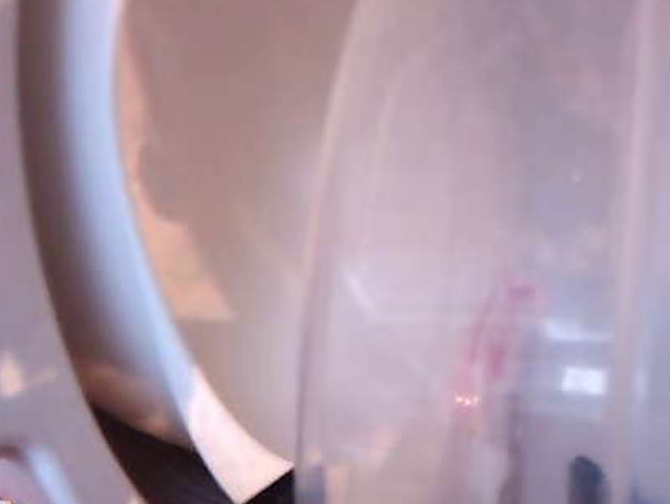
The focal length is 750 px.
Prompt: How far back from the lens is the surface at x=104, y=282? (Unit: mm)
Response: 142 mm.

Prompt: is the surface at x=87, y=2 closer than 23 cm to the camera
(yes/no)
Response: Yes.

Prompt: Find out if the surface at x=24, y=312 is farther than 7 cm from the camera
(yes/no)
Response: Yes.

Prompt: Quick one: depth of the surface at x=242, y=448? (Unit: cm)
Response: 16.3 cm.

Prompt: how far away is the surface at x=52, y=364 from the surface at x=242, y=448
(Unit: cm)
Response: 5.7 cm.

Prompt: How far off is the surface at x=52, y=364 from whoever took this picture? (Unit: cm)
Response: 11.6 cm.

